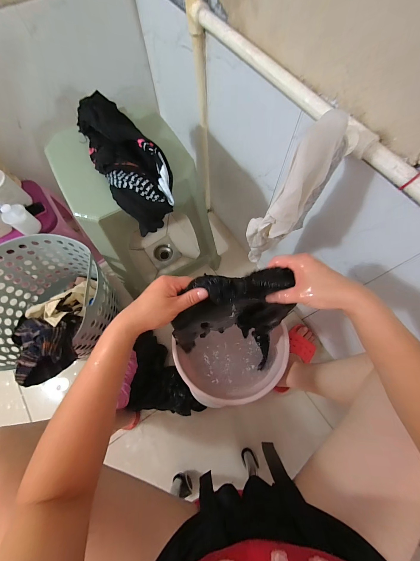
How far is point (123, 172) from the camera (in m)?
0.450
